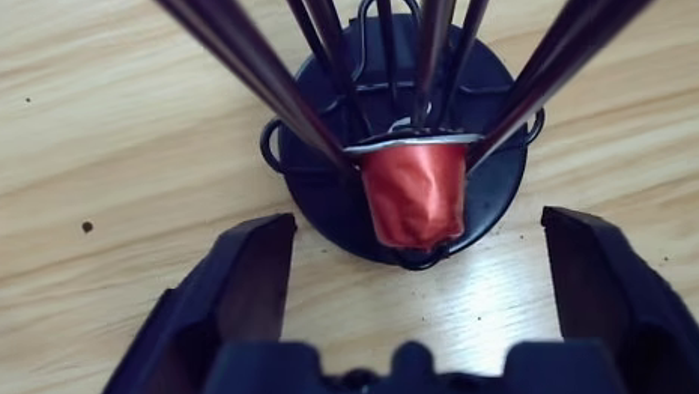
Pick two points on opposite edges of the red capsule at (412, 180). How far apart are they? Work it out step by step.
True span ~ 2.7 cm
Endpoints: (412, 137), (412, 250)
Span in the image = 250 - 137 = 113 px
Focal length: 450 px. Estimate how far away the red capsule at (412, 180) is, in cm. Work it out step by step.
Depth = focal length * true span / span in the image = 450 * 2.7 / 113 = 10.8 cm
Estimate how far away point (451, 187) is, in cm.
10.5
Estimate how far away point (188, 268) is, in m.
0.202
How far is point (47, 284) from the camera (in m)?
0.201
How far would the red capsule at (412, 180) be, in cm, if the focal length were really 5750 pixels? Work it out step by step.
Depth = focal length * true span / span in the image = 5750 * 2.7 / 113 = 137.4 cm
